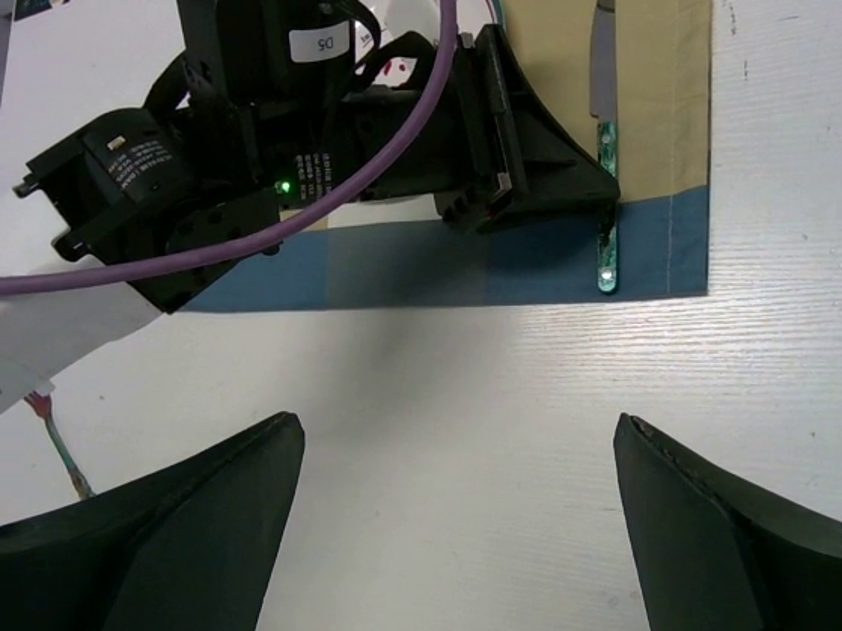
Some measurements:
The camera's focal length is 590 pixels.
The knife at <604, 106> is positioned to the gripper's right.
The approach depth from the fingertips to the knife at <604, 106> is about 30 cm.
